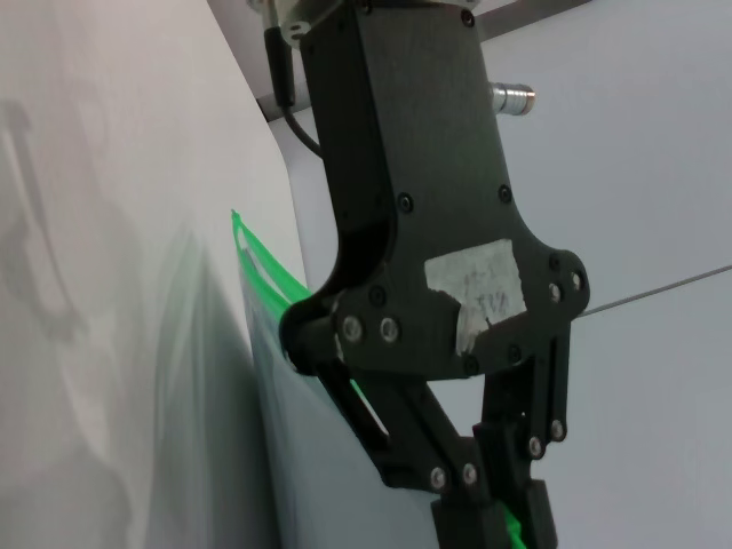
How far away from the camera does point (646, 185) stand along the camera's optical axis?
52.5 cm

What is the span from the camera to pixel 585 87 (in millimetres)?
584

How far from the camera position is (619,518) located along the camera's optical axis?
0.44m

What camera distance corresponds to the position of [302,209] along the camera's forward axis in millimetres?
604

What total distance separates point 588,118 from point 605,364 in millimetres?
211

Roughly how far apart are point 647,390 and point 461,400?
0.427 feet

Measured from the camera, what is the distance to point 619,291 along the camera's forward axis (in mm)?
497

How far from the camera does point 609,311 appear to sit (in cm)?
48.9

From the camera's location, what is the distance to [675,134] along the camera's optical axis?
0.54 metres

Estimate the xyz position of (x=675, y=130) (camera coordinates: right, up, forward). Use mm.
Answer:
(234, 113, 542)

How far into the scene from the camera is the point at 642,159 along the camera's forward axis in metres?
0.54

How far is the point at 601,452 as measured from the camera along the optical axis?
45.6 cm

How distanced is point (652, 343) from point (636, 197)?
0.12m

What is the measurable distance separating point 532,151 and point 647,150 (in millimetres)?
87

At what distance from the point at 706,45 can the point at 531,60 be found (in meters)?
0.14

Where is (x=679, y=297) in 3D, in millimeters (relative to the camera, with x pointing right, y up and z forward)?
(211, -15, 483)

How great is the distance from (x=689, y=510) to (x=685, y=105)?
0.31 meters

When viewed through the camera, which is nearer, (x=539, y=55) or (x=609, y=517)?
(x=609, y=517)

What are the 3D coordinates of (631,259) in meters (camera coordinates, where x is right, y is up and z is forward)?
(0.186, 0.012, 0.503)
